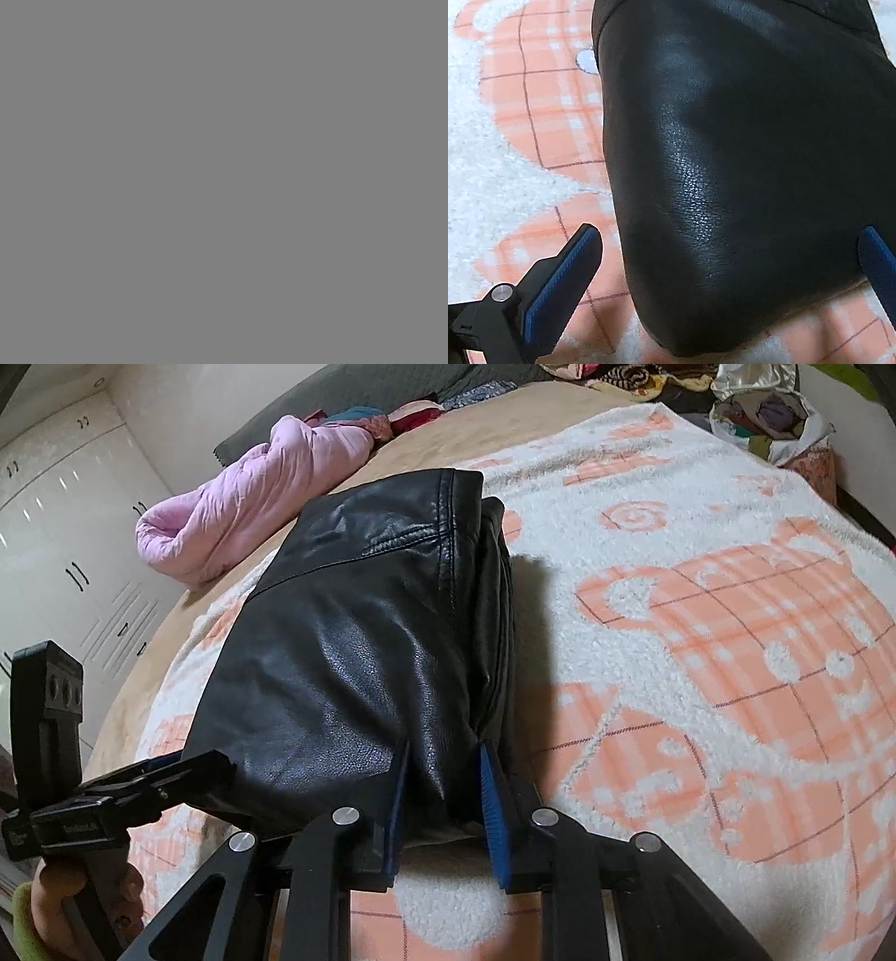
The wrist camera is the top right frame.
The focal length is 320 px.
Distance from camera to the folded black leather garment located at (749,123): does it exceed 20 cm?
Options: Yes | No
No
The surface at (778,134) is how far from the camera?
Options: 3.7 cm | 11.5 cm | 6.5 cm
11.5 cm
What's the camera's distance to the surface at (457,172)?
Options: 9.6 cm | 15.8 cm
15.8 cm
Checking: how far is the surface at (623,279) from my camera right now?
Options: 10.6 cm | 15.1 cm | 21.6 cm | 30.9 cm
15.1 cm
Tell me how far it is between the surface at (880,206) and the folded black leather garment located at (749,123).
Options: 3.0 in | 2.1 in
3.0 in
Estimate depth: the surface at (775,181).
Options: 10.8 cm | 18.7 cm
10.8 cm
